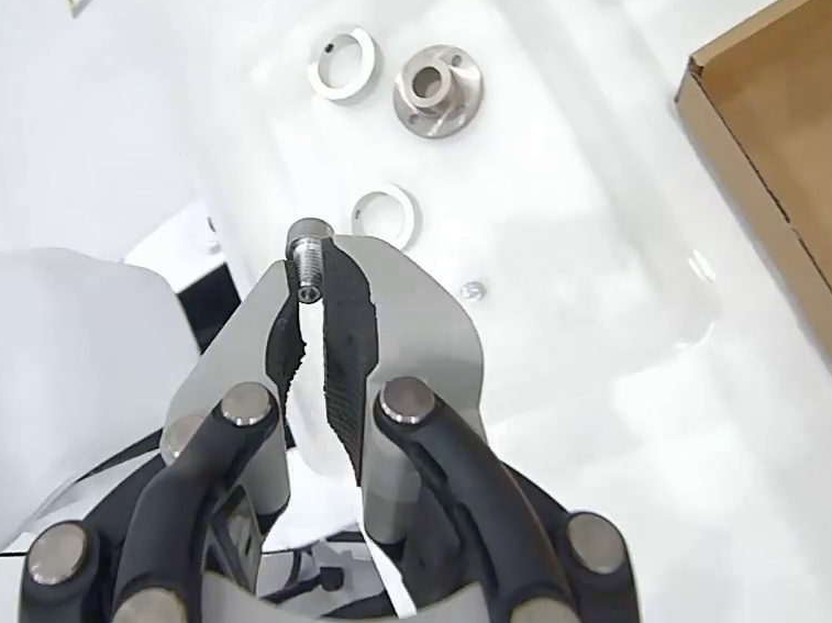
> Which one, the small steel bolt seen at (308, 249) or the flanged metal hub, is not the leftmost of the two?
The flanged metal hub.
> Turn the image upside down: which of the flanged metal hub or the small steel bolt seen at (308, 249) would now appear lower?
The flanged metal hub.
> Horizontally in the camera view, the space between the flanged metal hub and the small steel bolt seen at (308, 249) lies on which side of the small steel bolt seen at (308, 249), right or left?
Right.
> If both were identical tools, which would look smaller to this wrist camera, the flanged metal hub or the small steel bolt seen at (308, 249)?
The flanged metal hub.
